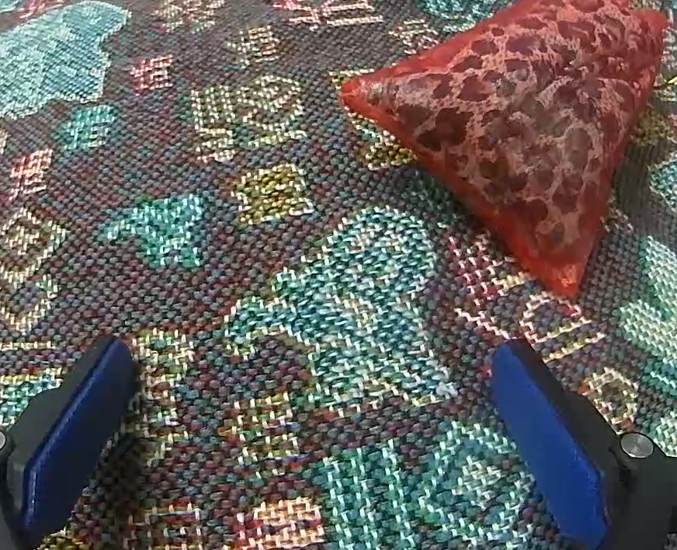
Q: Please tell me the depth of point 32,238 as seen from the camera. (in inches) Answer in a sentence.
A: The distance between the lens and point 32,238 is 5.1 in.
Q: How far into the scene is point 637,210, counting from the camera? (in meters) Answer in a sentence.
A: The camera sees point 637,210 at a depth of 0.145 m.
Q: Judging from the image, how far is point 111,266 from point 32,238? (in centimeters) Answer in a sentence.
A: From point 111,266 to point 32,238 it is 3.3 cm.
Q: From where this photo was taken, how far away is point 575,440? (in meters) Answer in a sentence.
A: The estimated depth of point 575,440 from the camera is 0.075 m.
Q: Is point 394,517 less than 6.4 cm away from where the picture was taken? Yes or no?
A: No
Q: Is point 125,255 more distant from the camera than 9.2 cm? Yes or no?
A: Yes
